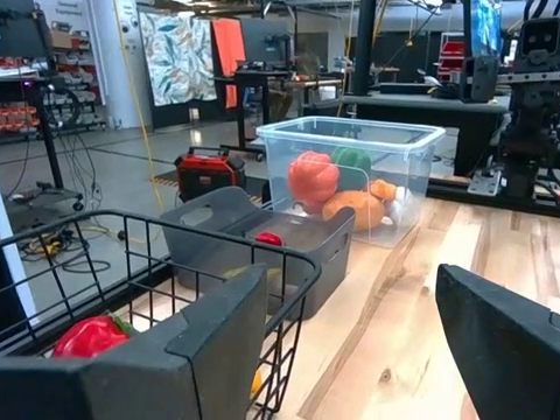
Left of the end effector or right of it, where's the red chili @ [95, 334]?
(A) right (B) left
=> (B) left
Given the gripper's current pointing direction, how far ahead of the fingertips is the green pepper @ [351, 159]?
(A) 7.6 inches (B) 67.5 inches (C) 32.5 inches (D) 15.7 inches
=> (D) 15.7 inches
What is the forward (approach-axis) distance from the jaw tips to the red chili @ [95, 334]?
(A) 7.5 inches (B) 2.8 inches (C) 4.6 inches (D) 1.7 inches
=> (C) 4.6 inches
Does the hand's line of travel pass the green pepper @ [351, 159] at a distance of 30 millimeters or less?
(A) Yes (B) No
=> (B) No
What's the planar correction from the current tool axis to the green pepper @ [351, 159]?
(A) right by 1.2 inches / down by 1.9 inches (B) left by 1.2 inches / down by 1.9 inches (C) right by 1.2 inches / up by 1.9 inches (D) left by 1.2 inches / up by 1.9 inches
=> (A) right by 1.2 inches / down by 1.9 inches
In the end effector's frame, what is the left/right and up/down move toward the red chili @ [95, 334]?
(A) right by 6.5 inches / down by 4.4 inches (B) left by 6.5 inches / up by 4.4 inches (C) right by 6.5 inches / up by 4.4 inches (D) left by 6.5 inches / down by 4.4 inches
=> (D) left by 6.5 inches / down by 4.4 inches
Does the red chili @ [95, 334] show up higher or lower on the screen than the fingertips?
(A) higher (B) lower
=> (B) lower
